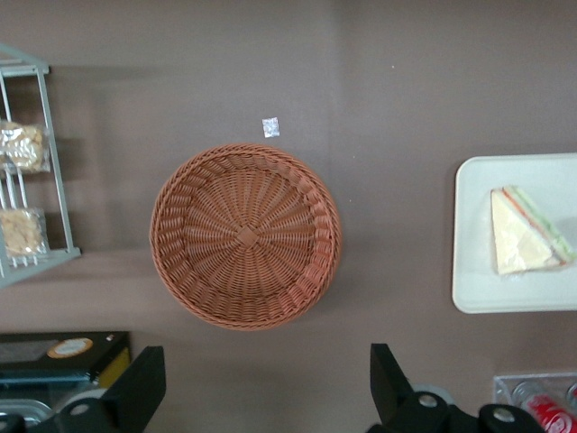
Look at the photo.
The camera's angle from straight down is 7°.
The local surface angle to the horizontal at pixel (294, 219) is 1°.
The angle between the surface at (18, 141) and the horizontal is 7°.
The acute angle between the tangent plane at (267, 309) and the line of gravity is 33°.
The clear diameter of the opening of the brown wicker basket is 10.8 inches.
